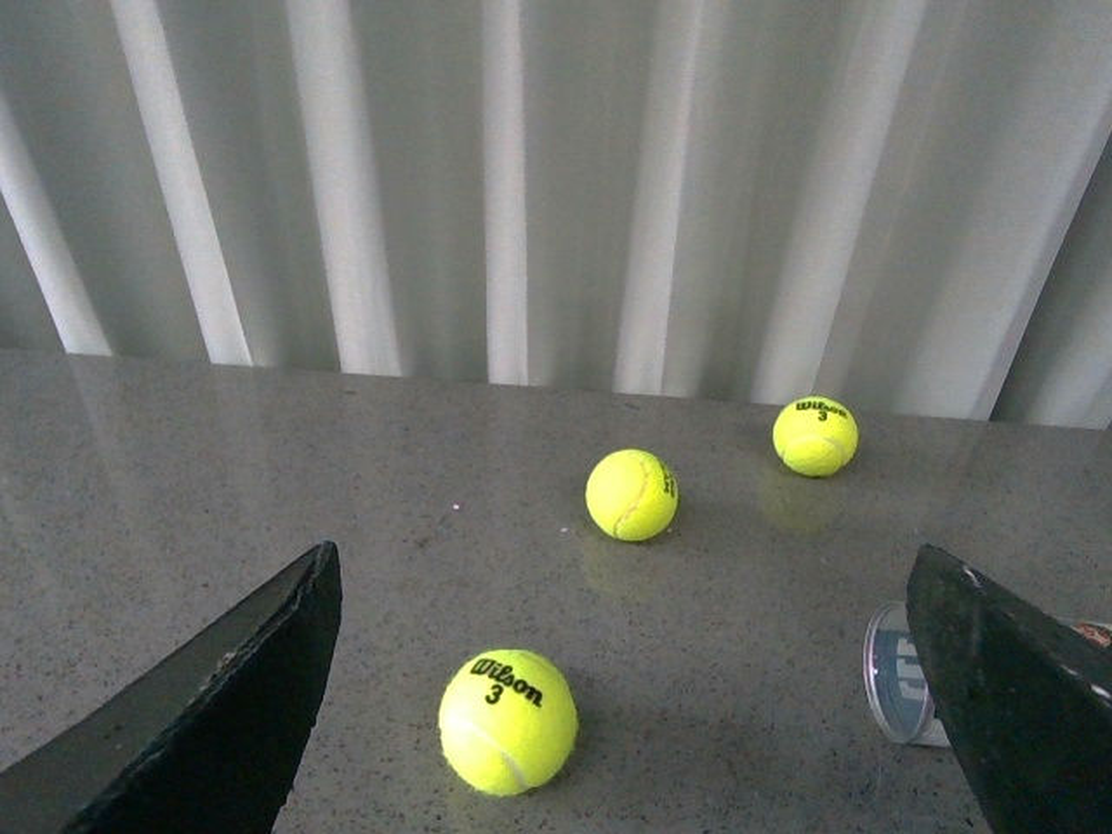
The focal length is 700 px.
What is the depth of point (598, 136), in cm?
59.1
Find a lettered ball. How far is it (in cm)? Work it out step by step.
Pixel: (817, 426)
Endpoints: (774, 436), (857, 436)
Apparent size = 857 − 774 = 83 px
Real size ≈ 6.7 cm
Distance = focal length × real size ÷ apparent size = 700 × 6.7 ÷ 83 = 56.5 cm
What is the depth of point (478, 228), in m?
0.642
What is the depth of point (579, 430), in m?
0.649
